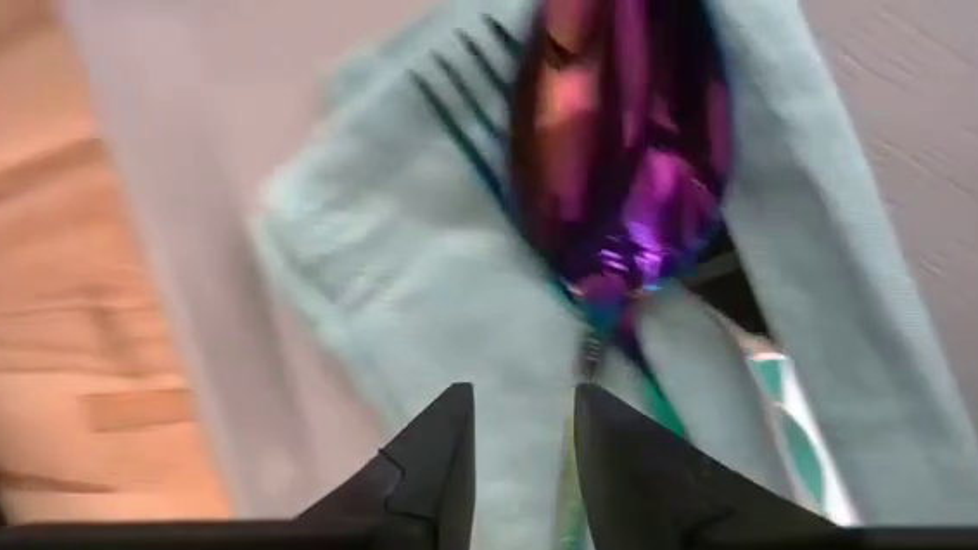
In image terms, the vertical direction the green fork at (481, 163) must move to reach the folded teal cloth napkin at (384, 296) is down.
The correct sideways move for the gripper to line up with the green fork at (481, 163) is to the left.
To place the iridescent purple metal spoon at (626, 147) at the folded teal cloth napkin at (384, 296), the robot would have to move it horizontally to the left in the image.
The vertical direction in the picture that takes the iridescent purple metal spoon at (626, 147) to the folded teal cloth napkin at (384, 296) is down.
